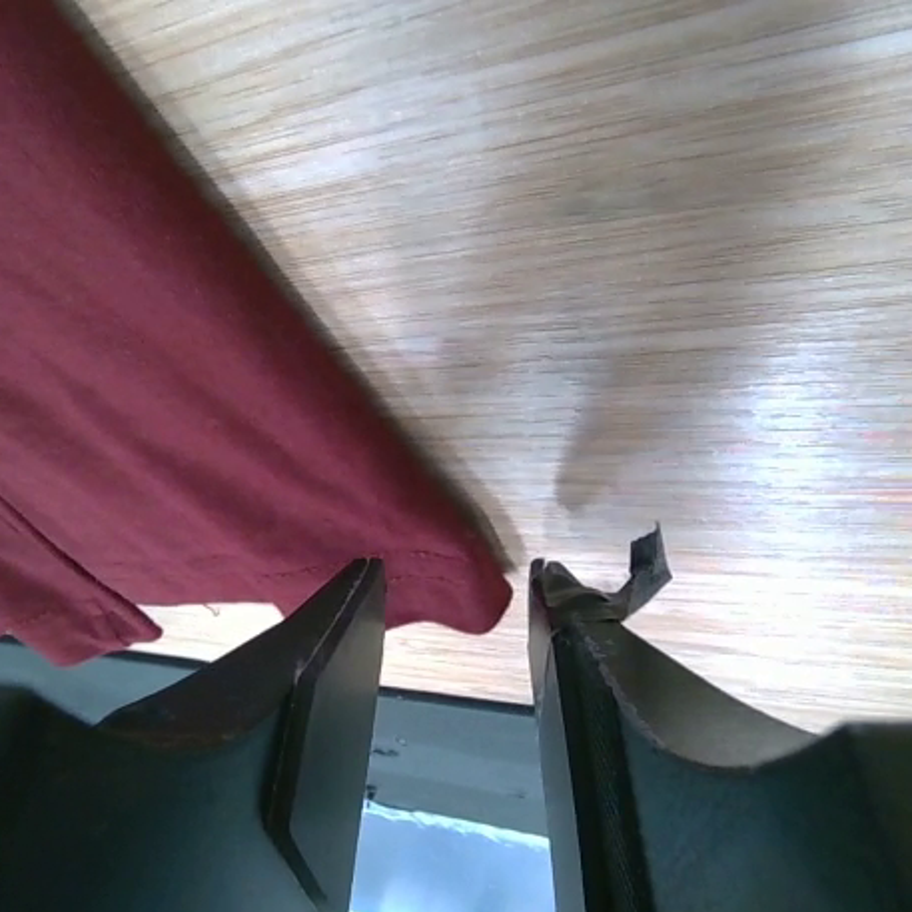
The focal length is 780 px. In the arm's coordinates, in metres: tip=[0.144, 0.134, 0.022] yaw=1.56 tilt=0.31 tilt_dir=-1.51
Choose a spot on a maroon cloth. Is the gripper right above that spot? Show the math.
Maroon cloth: at (90, 420)
Where the gripper would land: (477, 512)
Error right in the picture ≈ -0.084 m
Error up in the picture ≈ 0.006 m
Picture right, in the arm's axes = (cos(yaw), sin(yaw)) = (cos(1.56), sin(1.56)) = (0.011, 1.000)
Picture up, in the arm's axes = (-sin(yaw), cos(yaw)) = (-1.000, 0.011)
Move = error right × picture right + error up × picture up = -0.084 × (0.011, 1.000) + 0.006 × (-1.000, 0.011) = (-0.007, -0.084) m
Goal = tip + move = (0.144, 0.134) + (-0.007, -0.084) = (0.137, 0.050) m
Distance to move = √((-0.007)² + (-0.084)²) = 0.084 m
Lined up (within 0.02 m)? 0.084 ≥ 0.02, so no
